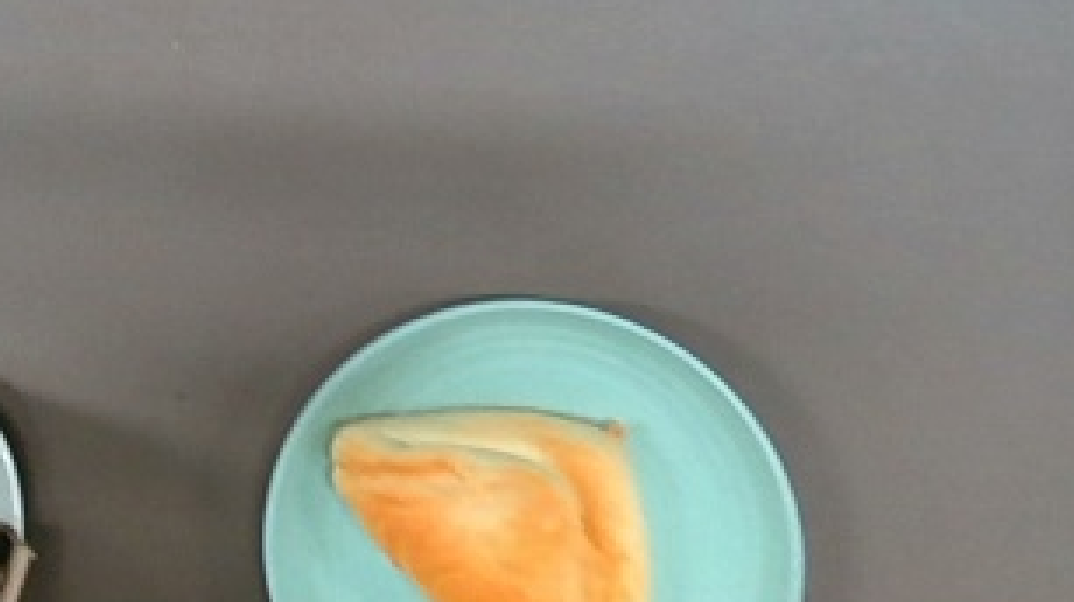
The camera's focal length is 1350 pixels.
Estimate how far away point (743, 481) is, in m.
0.497
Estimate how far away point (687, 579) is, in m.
0.508
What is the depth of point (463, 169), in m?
0.500
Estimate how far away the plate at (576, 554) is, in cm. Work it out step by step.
Actual size: about 20.1 cm
Endpoints: (267, 554), (802, 554)
Apparent size = 802 - 267 = 535 px
Depth = focal length * actual size / apparent size = 1350 * 20.1 / 535 = 50.7 cm
